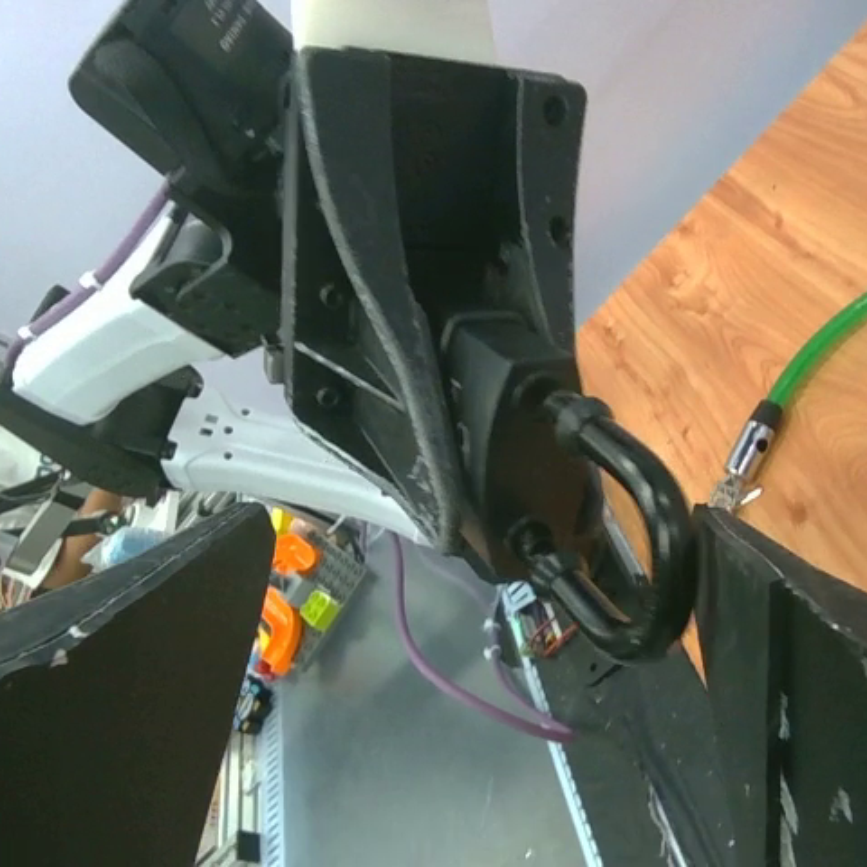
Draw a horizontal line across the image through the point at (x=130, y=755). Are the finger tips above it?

yes

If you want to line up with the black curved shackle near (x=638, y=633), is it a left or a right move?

right

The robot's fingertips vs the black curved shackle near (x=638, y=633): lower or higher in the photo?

higher

